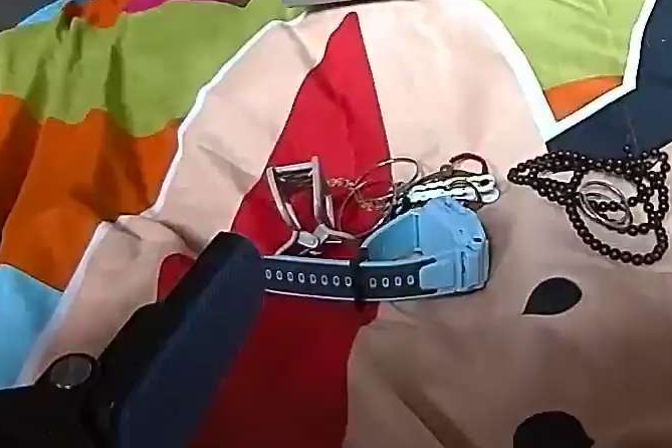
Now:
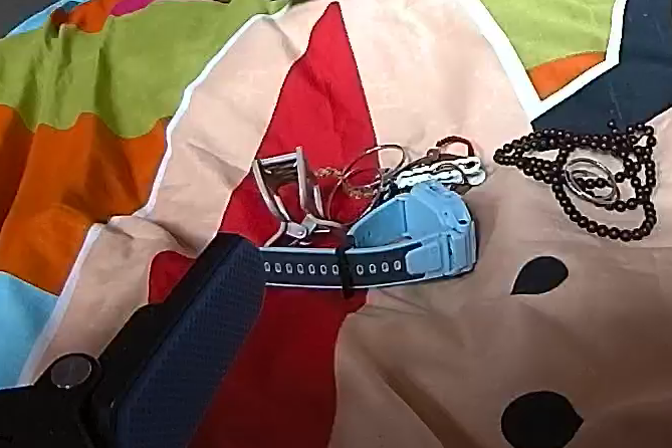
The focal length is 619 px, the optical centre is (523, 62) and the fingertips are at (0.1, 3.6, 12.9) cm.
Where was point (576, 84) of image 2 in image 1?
[592, 107]
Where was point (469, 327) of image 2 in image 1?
[481, 345]
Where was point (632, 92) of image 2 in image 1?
[648, 117]
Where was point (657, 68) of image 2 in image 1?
out of view
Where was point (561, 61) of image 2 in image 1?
[577, 83]
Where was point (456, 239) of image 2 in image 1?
[469, 256]
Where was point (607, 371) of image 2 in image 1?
[618, 393]
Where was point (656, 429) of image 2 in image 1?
out of view
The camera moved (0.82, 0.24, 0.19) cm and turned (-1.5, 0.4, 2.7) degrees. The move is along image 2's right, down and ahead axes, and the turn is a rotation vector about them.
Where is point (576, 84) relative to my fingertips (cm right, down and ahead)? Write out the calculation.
Same point in image 1: (592, 107)
Lens distortion: small
Without the rotation = (592, 107) rotated by (1.5, -0.4, -2.7) degrees = (589, 88)
Parallax in x = 589 − 576 = 13 px
Pixels from centre = 589 − 523 = 66 px
Depth = (focal length × move right − pixels from centre × move ahead) ÷ parallax = (619 × 0.82 − 66 × 0.19) ÷ 13 = (507.58 − 12.54) ÷ 13 = 495.04 ÷ 13 = 38.1 cm
Right of the camera = (x − centre x) × depth ÷ focal length = (576 − 523) × 38.1 ÷ 619 = 3.3 cm
Down from the camera = (y − centre y) × depth ÷ focal length = (84 − 62) × 38.1 ÷ 619 = 1.4 cm
Offset = (right, down, depth) − fingertips = (3.3, 1.4, 38.1) − (0.1, 3.6, 12.9) = (3.2, -2.2, 25.2) cm
Between the fingers? no
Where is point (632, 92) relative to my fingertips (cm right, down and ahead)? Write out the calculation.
Same point in image 1: (648, 117)
Lens distortion: too large to triangulate
Depth ≈ 36.3 cm
Right of the camera = (x − centre x) × depth ÷ focal length = (632 − 523) × 36.3 ÷ 619 = 6.4 cm
Down from the camera = (y − centre y) × depth ÷ focal length = (92 − 62) × 36.3 ÷ 619 = 1.8 cm
Offset = (right, down, depth) − fingertips = (6.4, 1.8, 36.3) − (0.1, 3.6, 12.9) = (6.3, -1.8, 23.4) cm
Between the fingers? no
